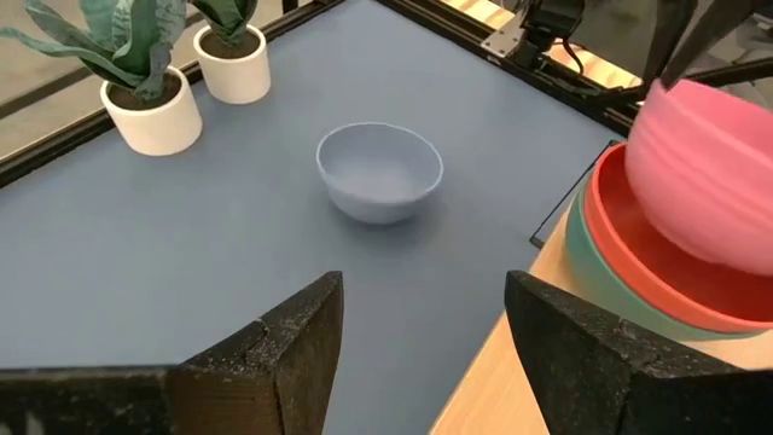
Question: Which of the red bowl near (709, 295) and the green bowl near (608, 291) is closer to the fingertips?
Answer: the green bowl

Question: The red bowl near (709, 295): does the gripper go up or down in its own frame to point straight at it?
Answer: down

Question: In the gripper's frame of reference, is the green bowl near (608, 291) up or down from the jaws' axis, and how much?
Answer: 9.2 cm down

